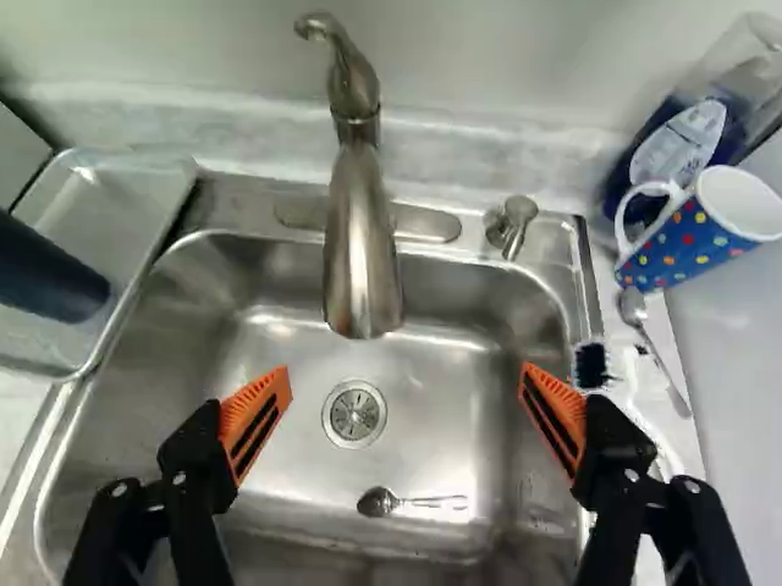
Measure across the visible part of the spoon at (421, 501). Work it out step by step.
Actual size ≈ 16.9 cm
Edges: (358, 501), (467, 501)
Size in the image = 467 - 358 = 109 px
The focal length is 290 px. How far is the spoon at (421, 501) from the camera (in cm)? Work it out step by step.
Depth = focal length × actual size / size in the image = 290 × 16.9 / 109 = 45.0 cm
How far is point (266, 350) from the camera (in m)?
0.537
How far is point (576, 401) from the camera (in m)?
0.137
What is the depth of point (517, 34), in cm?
29.0
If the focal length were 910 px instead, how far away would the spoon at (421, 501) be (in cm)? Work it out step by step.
Depth = focal length × actual size / size in the image = 910 × 16.9 / 109 = 141.1 cm
